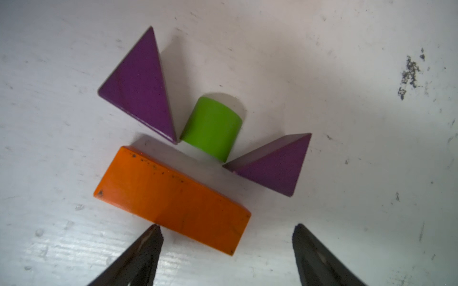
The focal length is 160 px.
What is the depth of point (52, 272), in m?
0.091
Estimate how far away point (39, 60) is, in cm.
9.1
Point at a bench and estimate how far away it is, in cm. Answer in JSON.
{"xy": [346, 74], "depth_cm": 15.3}
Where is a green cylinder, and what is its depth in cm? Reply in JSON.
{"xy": [211, 127], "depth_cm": 9.9}
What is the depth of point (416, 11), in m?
0.183
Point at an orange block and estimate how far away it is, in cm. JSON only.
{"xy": [171, 198], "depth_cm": 9.5}
